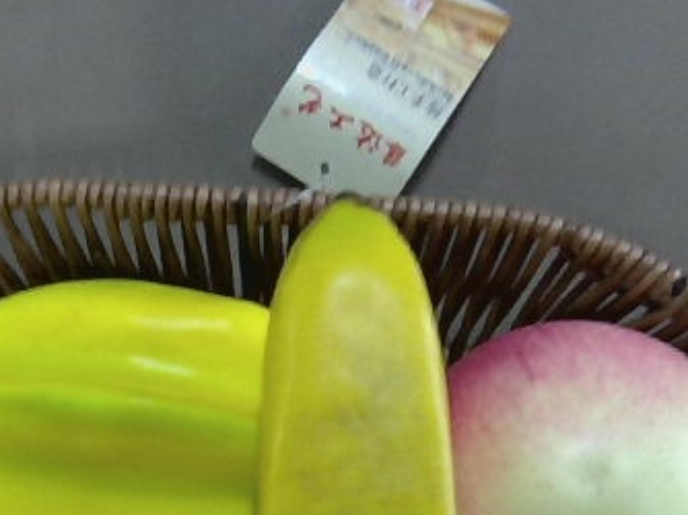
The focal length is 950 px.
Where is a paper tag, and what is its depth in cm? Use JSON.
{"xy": [363, 106], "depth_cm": 25.9}
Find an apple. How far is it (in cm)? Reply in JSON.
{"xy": [606, 470], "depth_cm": 18.6}
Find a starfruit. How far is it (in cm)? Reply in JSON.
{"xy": [79, 419], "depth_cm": 20.0}
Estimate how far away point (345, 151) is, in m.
0.26
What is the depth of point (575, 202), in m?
0.27
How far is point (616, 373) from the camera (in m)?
0.20
